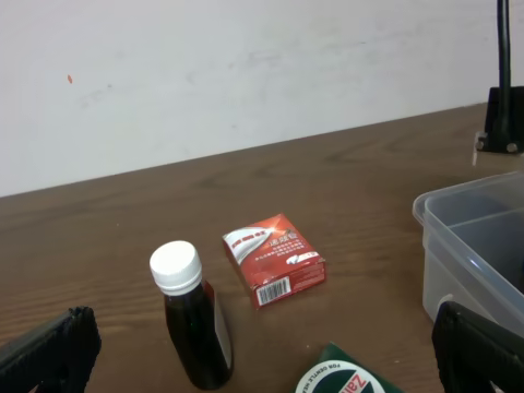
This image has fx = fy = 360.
Where does the bottle lie, in inches, relative to the point between the gripper's closed fingertips? Use camera axes x right, y up, z backward.
=> (-1.4, -2.3, -5.4)
